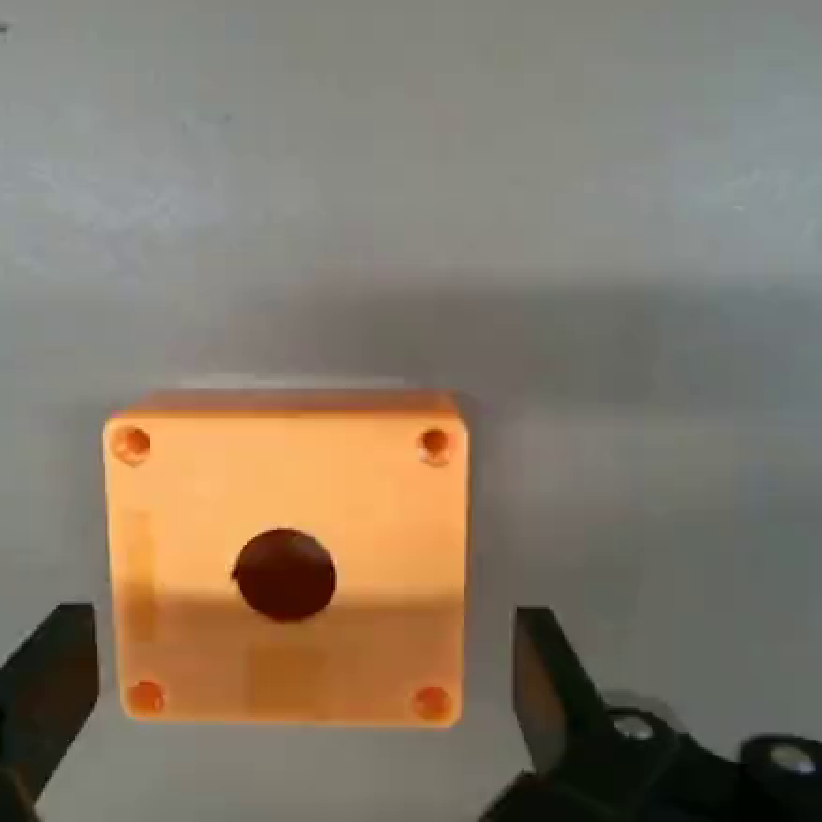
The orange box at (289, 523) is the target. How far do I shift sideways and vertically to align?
Left: 0 cm; up: 2 cm
